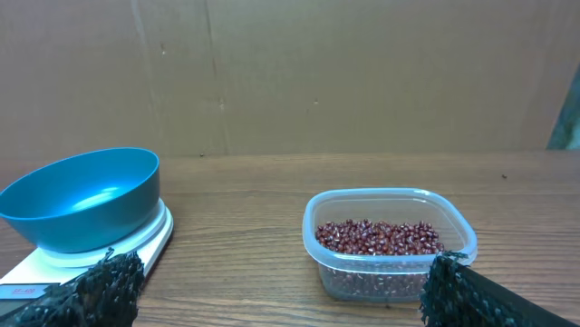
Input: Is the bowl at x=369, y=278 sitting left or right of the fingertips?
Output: right
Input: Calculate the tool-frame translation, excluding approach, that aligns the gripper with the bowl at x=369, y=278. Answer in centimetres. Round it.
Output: 7 right; 13 down
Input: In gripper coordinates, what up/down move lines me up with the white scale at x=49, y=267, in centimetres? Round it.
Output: 17 down
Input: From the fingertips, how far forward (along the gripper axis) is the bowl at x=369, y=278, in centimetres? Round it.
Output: 12
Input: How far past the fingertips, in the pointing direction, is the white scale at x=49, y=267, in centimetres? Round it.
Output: 18
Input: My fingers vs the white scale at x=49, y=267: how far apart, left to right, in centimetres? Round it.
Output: 27 left
